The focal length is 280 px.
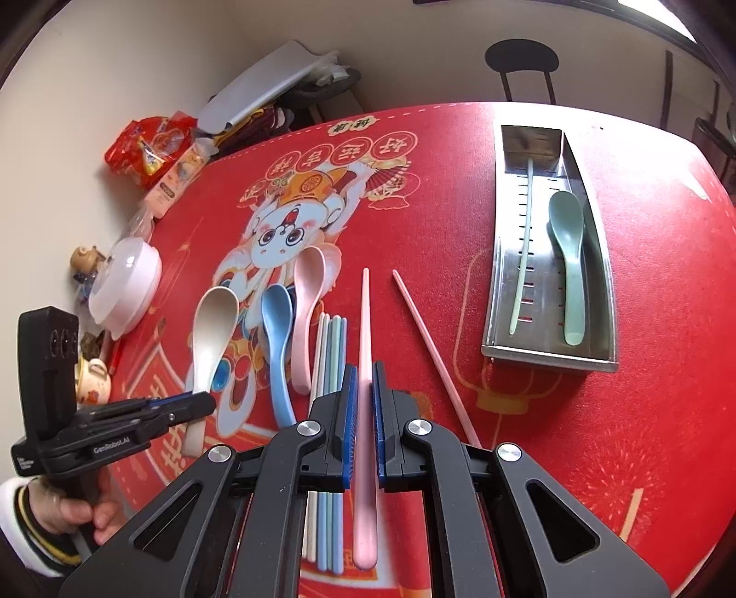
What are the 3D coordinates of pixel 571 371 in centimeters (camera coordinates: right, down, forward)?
(15.0, 4.7, 16.0)

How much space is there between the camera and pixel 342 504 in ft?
0.584

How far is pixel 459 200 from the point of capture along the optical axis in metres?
0.275

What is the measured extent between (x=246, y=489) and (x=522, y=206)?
30.4cm

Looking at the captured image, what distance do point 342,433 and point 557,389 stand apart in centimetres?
17.0

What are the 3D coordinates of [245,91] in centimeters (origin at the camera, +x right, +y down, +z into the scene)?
(-42.9, -78.3, 75.4)

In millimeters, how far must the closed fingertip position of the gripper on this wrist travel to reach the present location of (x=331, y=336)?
124

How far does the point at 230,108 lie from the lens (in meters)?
0.740

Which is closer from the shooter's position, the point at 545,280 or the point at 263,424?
the point at 545,280

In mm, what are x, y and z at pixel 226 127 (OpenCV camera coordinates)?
(-416, -546, 669)

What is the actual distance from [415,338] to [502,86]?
1.149 meters

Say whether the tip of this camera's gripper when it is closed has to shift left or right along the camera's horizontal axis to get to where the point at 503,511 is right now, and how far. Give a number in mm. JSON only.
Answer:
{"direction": "right", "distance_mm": 33}

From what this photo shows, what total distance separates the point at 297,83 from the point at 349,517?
115.9cm

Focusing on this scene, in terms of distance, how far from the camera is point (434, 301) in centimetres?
23.4

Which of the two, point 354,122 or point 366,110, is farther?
point 366,110

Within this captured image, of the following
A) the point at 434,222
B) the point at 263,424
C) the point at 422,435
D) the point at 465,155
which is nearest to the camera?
the point at 422,435

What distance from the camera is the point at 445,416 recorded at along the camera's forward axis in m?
0.188

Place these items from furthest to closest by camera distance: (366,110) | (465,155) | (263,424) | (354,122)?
(366,110), (354,122), (465,155), (263,424)

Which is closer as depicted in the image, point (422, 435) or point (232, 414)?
point (422, 435)

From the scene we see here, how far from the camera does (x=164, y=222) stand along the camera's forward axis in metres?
0.622

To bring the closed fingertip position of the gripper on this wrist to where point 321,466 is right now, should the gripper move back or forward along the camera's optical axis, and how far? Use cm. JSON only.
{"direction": "back", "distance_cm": 6.3}

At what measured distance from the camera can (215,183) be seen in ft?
1.893

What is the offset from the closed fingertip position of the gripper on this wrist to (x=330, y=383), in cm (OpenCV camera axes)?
(-2.8, 2.7, 9.9)

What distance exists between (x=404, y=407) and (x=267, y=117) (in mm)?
943

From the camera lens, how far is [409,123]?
0.388 metres

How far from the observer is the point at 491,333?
164 millimetres

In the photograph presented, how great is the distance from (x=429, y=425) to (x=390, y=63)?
1.252 metres
